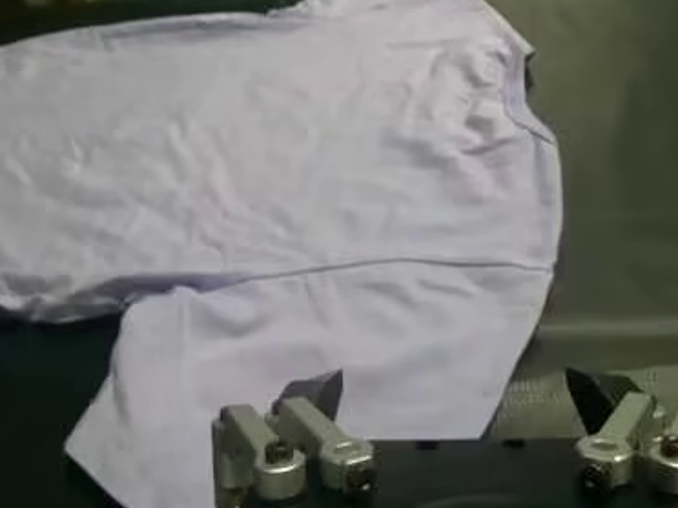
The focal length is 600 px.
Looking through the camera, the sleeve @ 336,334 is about 28.9 centimeters away.
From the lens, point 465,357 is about 26.6 centimeters away.
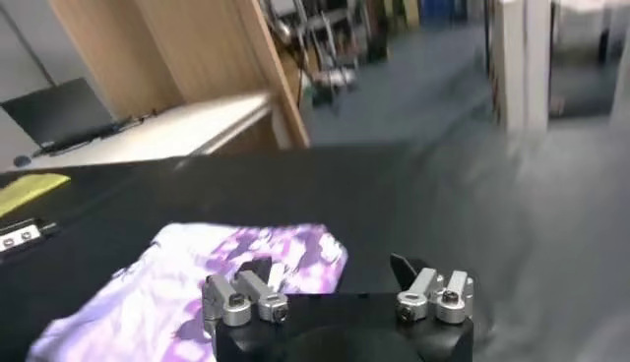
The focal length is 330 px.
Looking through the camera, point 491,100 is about 201.1 centimeters away.
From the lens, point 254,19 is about 104.1 centimeters away.
